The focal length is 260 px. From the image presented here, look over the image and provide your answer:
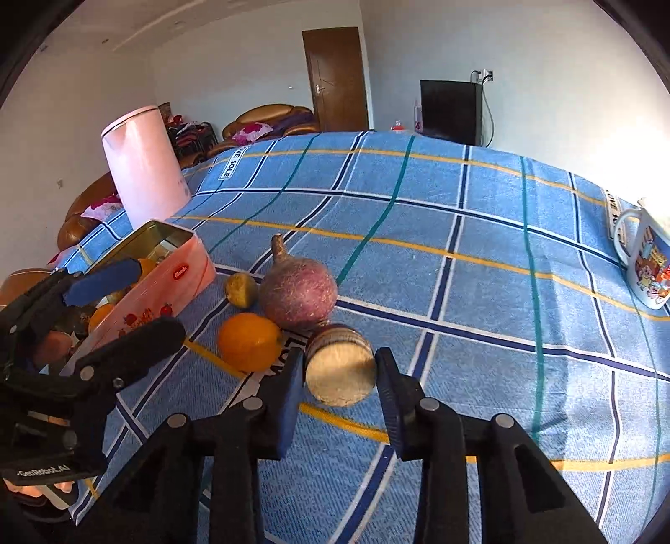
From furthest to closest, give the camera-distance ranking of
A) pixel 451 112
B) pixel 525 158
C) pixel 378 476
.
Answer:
1. pixel 451 112
2. pixel 525 158
3. pixel 378 476

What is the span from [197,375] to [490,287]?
8.77 inches

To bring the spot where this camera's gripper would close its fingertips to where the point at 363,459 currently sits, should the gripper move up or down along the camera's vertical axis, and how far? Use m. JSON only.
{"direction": "down", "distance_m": 0.049}

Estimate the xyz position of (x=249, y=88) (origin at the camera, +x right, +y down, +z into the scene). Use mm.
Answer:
(-1383, -3135, 2937)

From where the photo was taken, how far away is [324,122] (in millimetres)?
3616

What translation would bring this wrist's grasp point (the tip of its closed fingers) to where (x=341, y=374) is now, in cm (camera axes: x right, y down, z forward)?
(0.0, 0.2, -1.9)

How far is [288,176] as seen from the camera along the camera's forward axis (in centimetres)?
34.8

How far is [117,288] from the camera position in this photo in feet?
0.394

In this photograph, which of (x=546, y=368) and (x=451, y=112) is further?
(x=451, y=112)

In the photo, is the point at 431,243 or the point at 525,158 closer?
the point at 431,243

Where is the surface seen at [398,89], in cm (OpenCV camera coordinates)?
(71.2, -235.4, 231.5)

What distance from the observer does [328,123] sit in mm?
3646

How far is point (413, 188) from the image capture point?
279 mm

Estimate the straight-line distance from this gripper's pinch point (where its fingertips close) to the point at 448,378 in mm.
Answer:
63

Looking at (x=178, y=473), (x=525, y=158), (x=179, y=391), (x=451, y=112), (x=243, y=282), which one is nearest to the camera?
(x=178, y=473)

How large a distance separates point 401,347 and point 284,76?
4420 mm

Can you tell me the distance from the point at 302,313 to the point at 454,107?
1.724 meters

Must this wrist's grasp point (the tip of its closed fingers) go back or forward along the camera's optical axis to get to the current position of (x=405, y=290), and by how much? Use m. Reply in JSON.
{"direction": "forward", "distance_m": 0.056}

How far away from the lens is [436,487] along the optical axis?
0.043 meters

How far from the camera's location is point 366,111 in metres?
3.585

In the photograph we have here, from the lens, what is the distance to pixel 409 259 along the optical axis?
0.209 m

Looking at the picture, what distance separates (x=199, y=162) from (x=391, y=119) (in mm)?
2645

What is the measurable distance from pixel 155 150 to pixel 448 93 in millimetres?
1681

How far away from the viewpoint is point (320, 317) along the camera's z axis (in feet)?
0.500

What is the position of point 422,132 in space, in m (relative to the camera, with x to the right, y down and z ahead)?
(0.696, -1.297, 1.767)

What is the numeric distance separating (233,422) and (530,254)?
26.1cm
